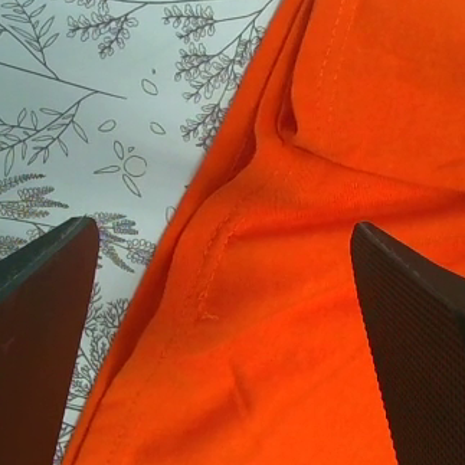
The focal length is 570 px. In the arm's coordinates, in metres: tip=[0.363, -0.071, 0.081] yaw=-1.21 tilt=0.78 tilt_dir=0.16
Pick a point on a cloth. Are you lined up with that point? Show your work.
Cloth: at (455, 88)
Where the gripper would land if lowered straight down: (189, 193)
Error right in the picture ≈ 0.101 m
Error up in the picture ≈ 0.040 m
Picture right, in the arm's axes = (cos(yaw), sin(yaw)) = (cos(-1.21), sin(-1.21)) = (0.353, -0.936)
Picture up, in the arm's axes = (-sin(yaw), cos(yaw)) = (0.936, 0.353)
Move = error right × picture right + error up × picture up = 0.101 × (0.353, -0.936) + 0.040 × (0.936, 0.353) = (0.073, -0.080) m
Goal = tip + move = (0.363, -0.071) + (0.073, -0.080) = (0.436, -0.151) m
Distance to move = √(0.073² + (-0.080)²) = 0.108 m
Lined up (within 0.02 m)? 0.108 ≥ 0.02, so no
